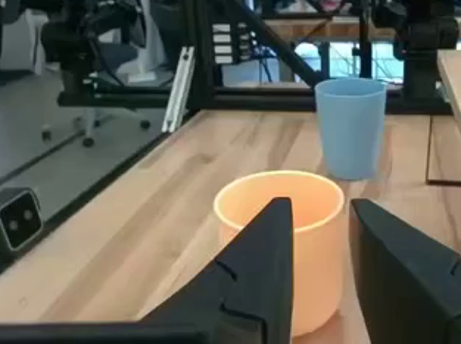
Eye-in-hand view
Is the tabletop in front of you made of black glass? No, the tabletop has a light wood-grain surface rather than black glass.
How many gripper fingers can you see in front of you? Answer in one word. Two
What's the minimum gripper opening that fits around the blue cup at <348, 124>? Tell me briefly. Measured across, the blue cup at <348, 124> comes to 6.9 cm.
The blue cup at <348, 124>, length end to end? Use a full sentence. The span of the blue cup at <348, 124> along its longest direction is 11.4 cm.
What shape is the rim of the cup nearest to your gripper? The rim of the nearest cup is round.
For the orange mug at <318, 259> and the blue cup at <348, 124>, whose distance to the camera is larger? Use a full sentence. Of the orange mug at <318, 259> and the blue cup at <348, 124>, the one with the larger depth is the blue cup.
